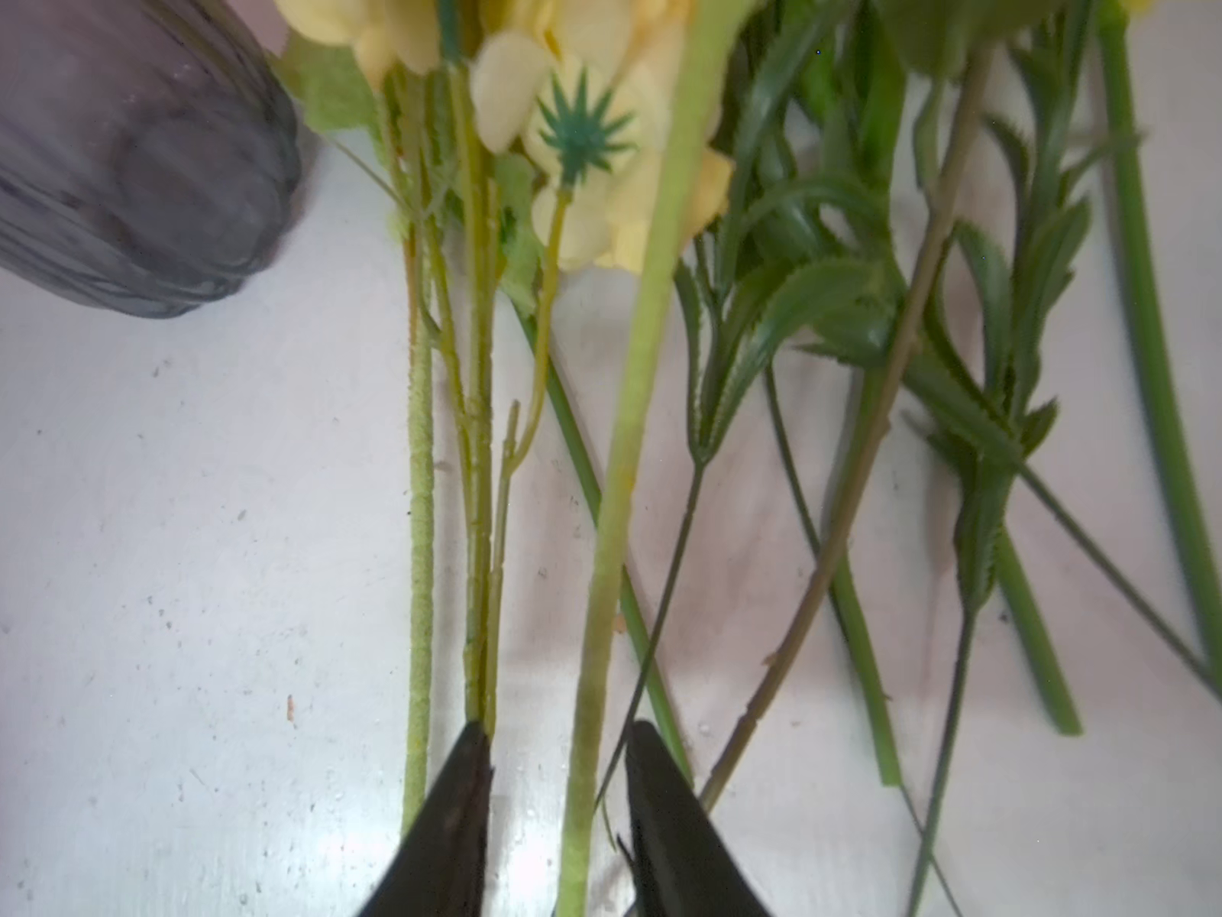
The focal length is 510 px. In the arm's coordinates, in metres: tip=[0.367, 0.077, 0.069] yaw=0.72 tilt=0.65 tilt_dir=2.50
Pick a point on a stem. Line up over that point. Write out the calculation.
Stem: at (1127, 202)
Spot straight below the gripper: (580, 697)
Gap right in the picture ~ 0.145 m
Gap up in the picture ~ 0.119 m
Picture right, in the arm's axes = (cos(yaw), sin(yaw)) = (cos(0.72), sin(0.72)) = (0.752, 0.659)
Picture up, in the arm's axes = (-sin(yaw), cos(yaw)) = (-0.659, 0.752)
Move = gap right * picture right + gap up * picture up = 0.145 * (0.752, 0.659) + 0.119 * (-0.659, 0.752) = (0.031, 0.185) m
Goal = tip + move = (0.367, 0.077) + (0.031, 0.185) = (0.398, 0.262) m
Length of the move = sqrt(0.031**2 + 0.185**2) = 0.188 m
Already lined up (within 0.02 m)? 0.188 >= 0.02, so no
